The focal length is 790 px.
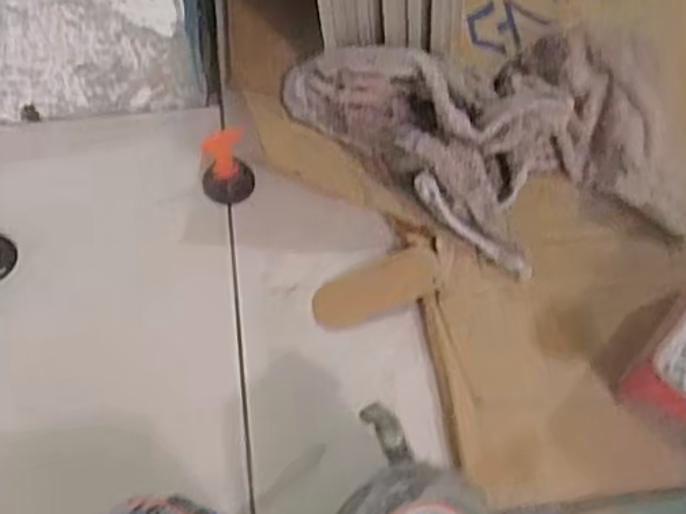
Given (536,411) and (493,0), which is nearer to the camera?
(536,411)

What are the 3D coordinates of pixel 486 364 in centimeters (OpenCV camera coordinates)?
(8.1, 6.1, 44.8)

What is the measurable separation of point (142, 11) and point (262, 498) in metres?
0.28

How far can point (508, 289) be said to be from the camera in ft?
1.53

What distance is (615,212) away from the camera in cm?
49.2

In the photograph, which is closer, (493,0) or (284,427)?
(284,427)

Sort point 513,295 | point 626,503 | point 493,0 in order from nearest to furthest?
point 626,503 → point 513,295 → point 493,0

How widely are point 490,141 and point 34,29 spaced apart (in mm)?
272

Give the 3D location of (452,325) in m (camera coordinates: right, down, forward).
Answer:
(0.063, 0.039, 0.456)

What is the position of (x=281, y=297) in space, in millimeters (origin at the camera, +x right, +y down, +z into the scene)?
(-37, 25, 476)

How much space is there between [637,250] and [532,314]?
0.08 meters

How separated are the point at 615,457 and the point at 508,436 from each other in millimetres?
58

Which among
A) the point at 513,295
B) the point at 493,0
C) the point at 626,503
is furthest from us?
the point at 493,0

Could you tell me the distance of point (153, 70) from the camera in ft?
1.64

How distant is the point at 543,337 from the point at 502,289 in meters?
0.04

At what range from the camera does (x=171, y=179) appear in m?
0.50

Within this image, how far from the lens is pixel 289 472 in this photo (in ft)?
1.40

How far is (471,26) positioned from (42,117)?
11.85 inches

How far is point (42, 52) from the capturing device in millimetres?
470

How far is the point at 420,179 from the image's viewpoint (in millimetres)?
475

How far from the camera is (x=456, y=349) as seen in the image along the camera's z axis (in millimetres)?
451

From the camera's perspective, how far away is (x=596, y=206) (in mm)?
495

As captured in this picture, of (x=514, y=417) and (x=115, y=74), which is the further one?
(x=115, y=74)
